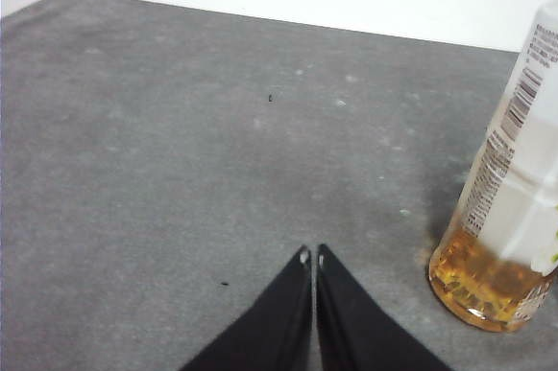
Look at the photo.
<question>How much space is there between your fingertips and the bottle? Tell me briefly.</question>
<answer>12.6 cm, roughly.</answer>
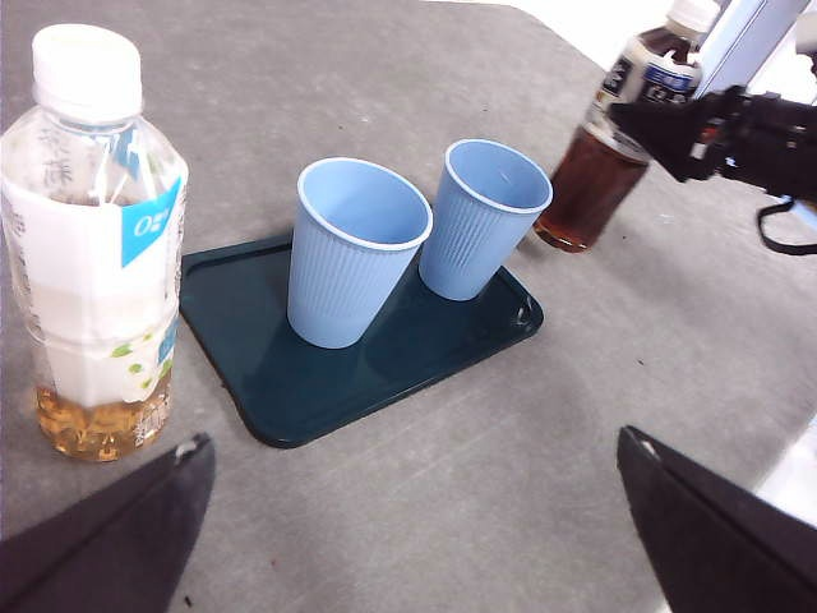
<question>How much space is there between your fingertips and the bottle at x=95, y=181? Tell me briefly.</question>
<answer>14.7 cm, roughly.</answer>
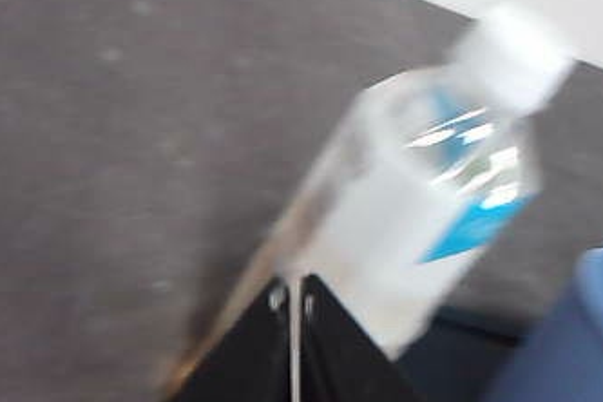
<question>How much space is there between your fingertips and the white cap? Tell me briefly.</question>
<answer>13.1 cm, roughly.</answer>
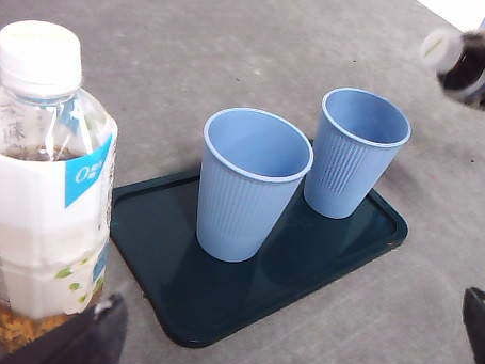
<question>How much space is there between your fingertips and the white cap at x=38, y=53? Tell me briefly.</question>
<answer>14.4 cm, roughly.</answer>
